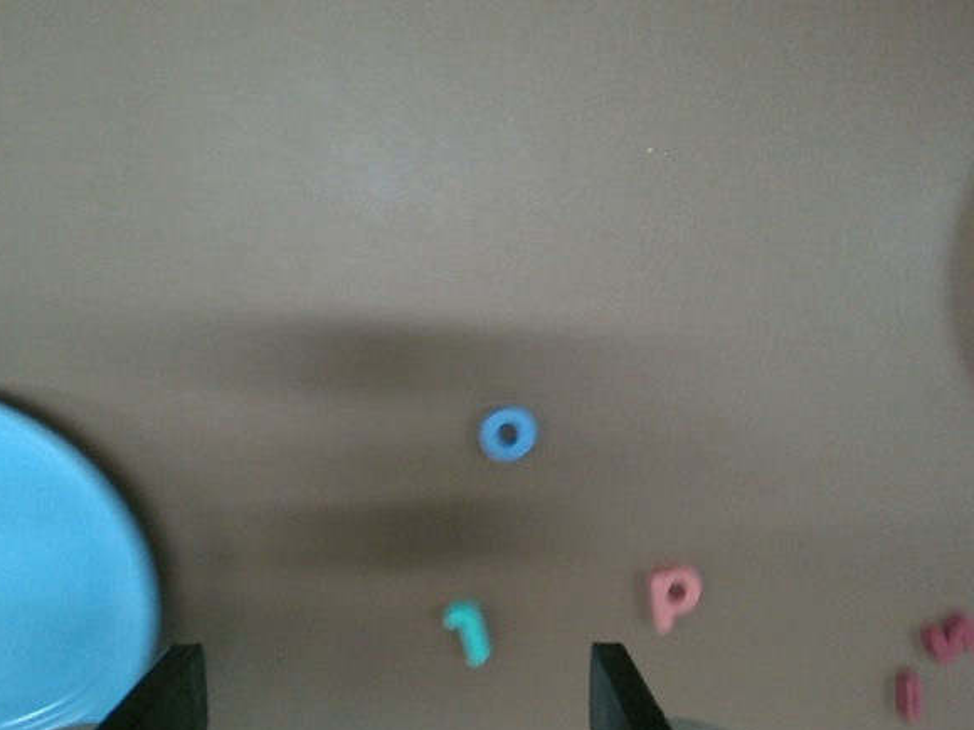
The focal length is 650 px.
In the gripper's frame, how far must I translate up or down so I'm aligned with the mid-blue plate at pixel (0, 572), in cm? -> The gripper should go 2.4 cm down.
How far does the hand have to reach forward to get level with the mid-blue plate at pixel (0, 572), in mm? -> The mid-blue plate at pixel (0, 572): 132 mm.
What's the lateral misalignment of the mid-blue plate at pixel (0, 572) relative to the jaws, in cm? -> It comes to 19.3 cm left.
